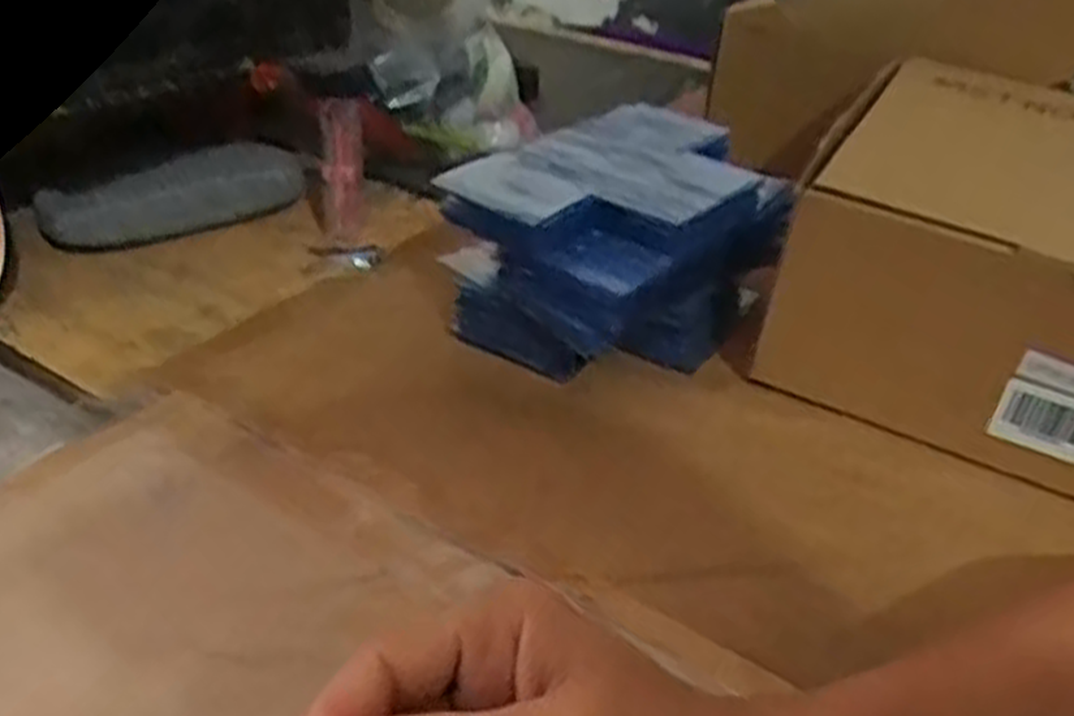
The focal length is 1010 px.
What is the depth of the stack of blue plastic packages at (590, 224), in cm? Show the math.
Edge pixels: (440, 208), (791, 208)
Physical span ≈ 18.1 cm
Span in the image = 791 − 440 = 351 px
Depth = focal length × physical span ÷ span in the image = 1010 × 18.1 ÷ 351 = 52.1 cm
